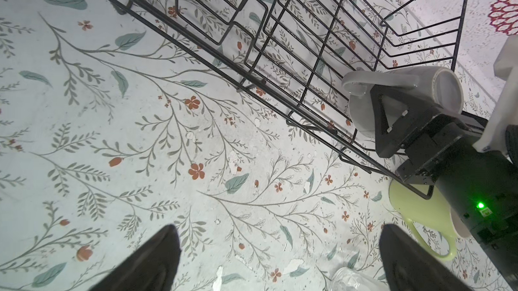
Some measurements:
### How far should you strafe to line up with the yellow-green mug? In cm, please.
22 cm right, more or less.

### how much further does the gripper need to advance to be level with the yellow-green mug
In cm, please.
Approximately 16 cm.

